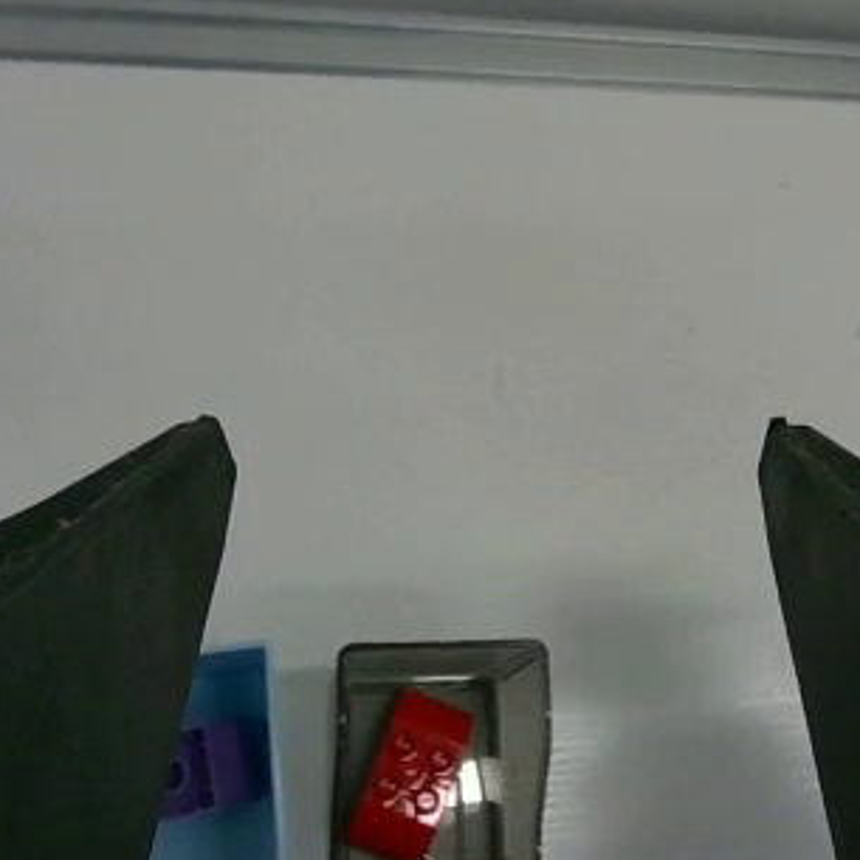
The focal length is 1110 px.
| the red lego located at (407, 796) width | 3.4 cm |
